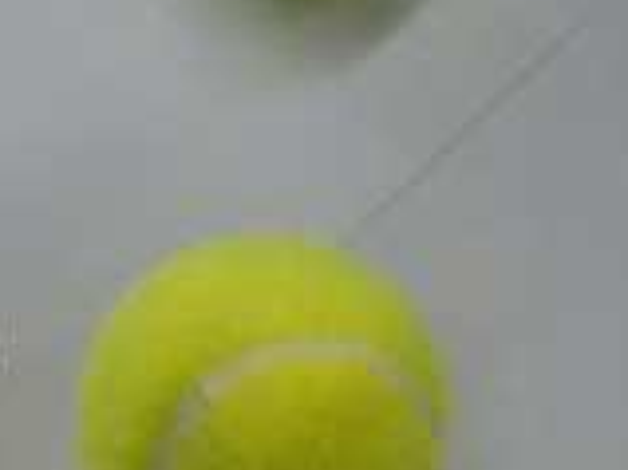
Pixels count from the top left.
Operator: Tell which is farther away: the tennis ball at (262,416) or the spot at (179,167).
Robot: Looks like the spot at (179,167).
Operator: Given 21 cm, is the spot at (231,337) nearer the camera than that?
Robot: Yes
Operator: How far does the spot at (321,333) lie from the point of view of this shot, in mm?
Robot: Approximately 134 mm.
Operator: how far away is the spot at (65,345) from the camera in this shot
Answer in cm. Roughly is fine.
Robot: That's 20 cm.
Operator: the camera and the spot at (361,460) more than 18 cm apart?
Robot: No
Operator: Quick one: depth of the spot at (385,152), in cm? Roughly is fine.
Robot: Looks like 24 cm.
